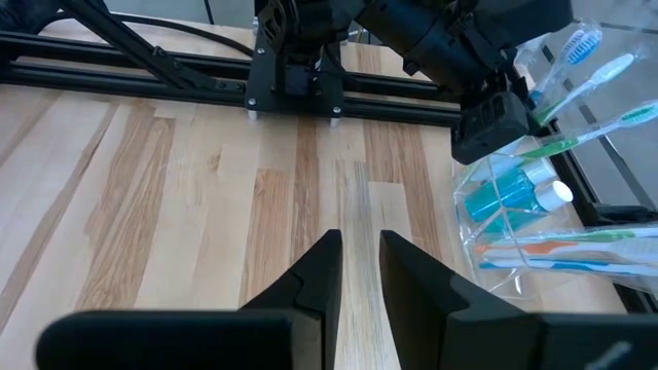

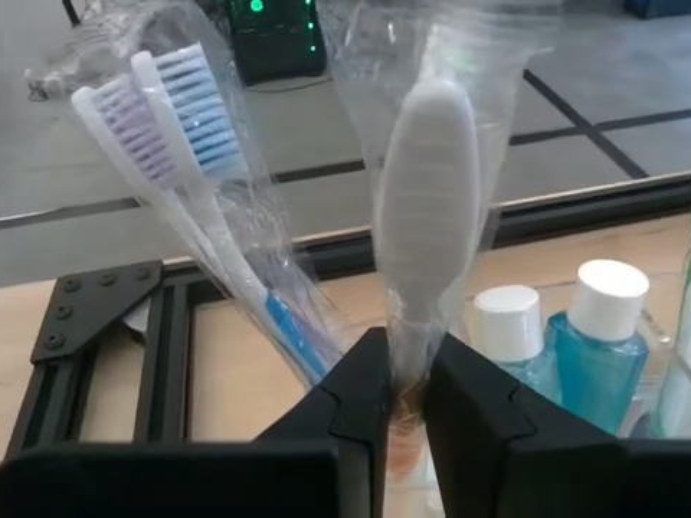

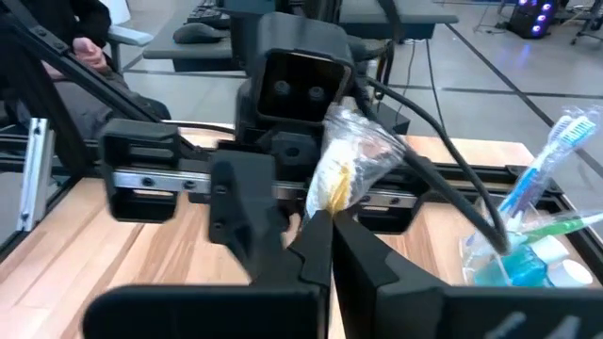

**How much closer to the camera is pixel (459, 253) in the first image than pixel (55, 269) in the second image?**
1350 mm.

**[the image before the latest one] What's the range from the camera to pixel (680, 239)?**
Approx. 302 mm.

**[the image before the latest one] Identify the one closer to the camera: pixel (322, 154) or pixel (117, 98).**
Pixel (117, 98).

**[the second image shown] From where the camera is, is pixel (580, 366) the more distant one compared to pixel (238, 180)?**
Yes.

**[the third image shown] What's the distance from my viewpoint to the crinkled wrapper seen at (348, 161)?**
Approx. 111 mm.

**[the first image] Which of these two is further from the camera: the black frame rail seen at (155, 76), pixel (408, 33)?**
The black frame rail seen at (155, 76).

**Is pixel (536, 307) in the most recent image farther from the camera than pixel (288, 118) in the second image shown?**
No.

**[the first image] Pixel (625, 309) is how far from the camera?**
Approx. 352 mm.

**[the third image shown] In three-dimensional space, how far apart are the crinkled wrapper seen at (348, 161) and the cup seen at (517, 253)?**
Approx. 306 mm.

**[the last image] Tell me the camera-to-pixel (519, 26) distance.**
Approx. 3917 mm.

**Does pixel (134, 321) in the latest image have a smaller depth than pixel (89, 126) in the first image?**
Yes.

